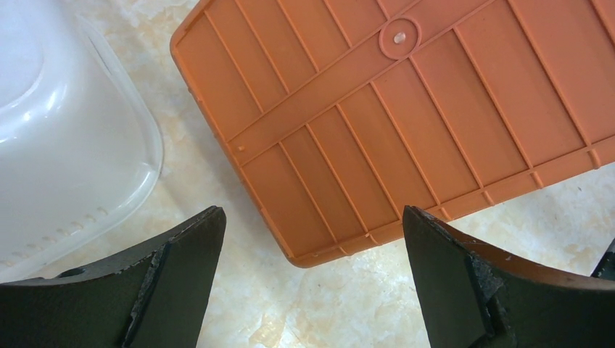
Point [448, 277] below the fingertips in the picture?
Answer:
Yes.
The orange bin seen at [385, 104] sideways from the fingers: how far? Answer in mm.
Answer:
Approximately 46 millimeters right.
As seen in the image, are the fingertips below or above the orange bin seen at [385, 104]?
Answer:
The fingertips appear below the orange bin seen at [385, 104] in the image.
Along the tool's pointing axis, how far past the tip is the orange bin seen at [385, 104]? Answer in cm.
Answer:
8.0 centimeters or so.
